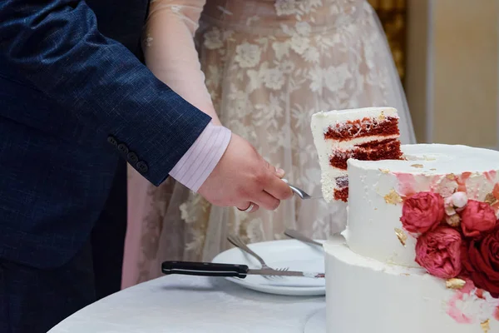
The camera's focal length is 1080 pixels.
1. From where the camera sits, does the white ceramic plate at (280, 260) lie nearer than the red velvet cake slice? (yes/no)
No.
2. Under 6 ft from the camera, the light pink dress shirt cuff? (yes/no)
Yes.
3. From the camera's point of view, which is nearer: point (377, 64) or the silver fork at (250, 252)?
silver fork at (250, 252)
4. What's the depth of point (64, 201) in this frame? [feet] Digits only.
4.9
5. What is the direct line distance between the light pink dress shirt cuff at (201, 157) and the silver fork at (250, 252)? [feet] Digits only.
0.7
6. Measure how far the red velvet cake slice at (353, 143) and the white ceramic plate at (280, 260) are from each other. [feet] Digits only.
1.0
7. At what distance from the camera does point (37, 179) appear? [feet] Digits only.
4.9
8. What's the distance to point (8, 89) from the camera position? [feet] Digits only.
4.8
